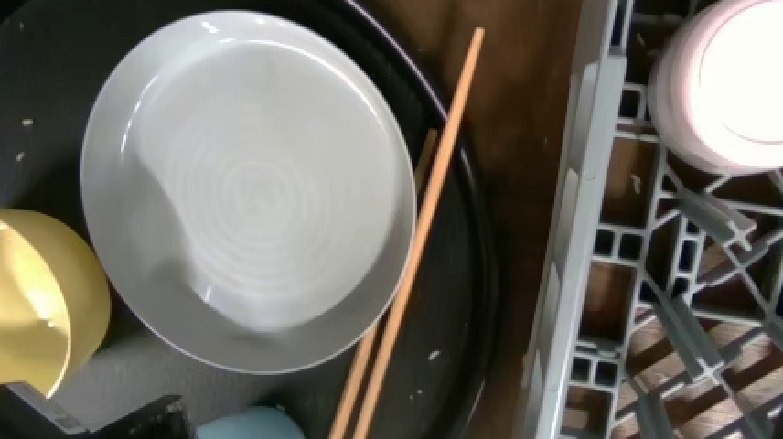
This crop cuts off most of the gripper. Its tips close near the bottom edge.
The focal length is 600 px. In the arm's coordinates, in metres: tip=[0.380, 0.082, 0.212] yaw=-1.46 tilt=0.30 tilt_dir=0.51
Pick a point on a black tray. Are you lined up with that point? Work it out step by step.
Black tray: pixel (33, 30)
Where the gripper would land: (527, 219)
Error right in the image ≈ -0.272 m
Error up in the image ≈ 0.100 m
Image right, in the arm's axes = (cos(yaw), sin(yaw)) = (cos(-1.46), sin(-1.46)) = (0.111, -0.994)
Image up, in the arm's axes = (-sin(yaw), cos(yaw)) = (0.994, 0.111)
Move = error right × image right + error up × image up = -0.272 × (0.111, -0.994) + 0.100 × (0.994, 0.111) = (0.069, 0.281) m
New position = tip + move = (0.380, 0.082) + (0.069, 0.281) = (0.449, 0.363) m
Length of the move = √(0.069² + 0.281²) = 0.289 m
Lined up (within 0.02 m)? 0.289 ≥ 0.02, so no
